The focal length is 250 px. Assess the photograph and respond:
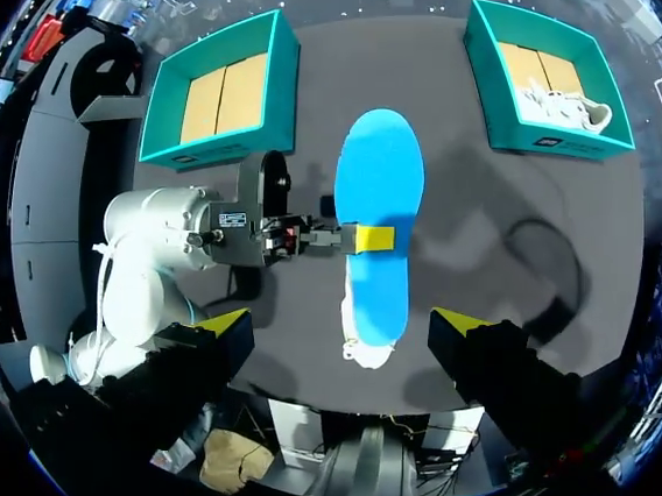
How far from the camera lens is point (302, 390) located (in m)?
0.535

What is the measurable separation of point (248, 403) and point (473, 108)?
209.1 centimetres

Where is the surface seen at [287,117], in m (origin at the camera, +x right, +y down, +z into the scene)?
(-0.090, -0.260, 0.441)

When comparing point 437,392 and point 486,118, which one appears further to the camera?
point 437,392

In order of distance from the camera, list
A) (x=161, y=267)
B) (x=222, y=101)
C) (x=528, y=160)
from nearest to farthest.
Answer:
(x=161, y=267) < (x=528, y=160) < (x=222, y=101)

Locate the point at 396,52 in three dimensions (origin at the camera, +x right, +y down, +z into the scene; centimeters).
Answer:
(14.3, -42.8, 40.6)

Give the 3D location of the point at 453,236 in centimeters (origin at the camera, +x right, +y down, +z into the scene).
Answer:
(23.1, -1.8, 42.6)

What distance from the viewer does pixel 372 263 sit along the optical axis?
0.240m

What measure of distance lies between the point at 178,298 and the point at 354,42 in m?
0.614

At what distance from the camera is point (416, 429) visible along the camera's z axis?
0.724m

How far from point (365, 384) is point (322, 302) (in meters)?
0.221

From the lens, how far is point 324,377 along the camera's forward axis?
518mm

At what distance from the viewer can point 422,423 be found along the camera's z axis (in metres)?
0.733

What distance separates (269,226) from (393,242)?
116 mm

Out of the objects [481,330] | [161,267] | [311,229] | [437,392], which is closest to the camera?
[481,330]

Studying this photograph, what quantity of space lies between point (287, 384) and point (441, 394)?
1.203ft

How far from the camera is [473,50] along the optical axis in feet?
1.067

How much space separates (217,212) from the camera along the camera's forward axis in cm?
21.8

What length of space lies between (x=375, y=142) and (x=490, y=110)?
1.068 ft

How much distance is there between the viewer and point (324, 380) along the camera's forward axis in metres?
0.518

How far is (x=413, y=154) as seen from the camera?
22.4 cm

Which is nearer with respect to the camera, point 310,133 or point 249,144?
point 249,144

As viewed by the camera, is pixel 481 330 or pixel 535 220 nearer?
pixel 481 330
